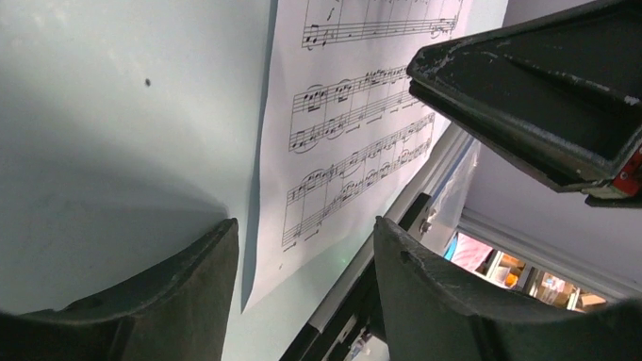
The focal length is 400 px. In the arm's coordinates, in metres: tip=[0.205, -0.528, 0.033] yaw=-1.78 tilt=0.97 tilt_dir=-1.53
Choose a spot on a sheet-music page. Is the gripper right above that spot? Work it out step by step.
Sheet-music page: at (375, 3)
Going straight down, the gripper lands at: (261, 202)
Gap right in the image ≈ 0.076 m
Gap up in the image ≈ 0.058 m
Image right, in the arm's axes = (cos(yaw), sin(yaw)) = (cos(-1.78), sin(-1.78)) = (-0.208, -0.978)
Image up, in the arm's axes = (-sin(yaw), cos(yaw)) = (0.978, -0.208)
Move = gap right × image right + gap up × image up = 0.076 × (-0.208, -0.978) + 0.058 × (0.978, -0.208) = (0.041, -0.086) m
Goal = tip + move = (0.205, -0.528) + (0.041, -0.086) = (0.246, -0.614) m
Distance to move = √(0.041² + (-0.086)²) = 0.095 m
Lined up (within 0.02 m)? 0.095 ≥ 0.02, so no
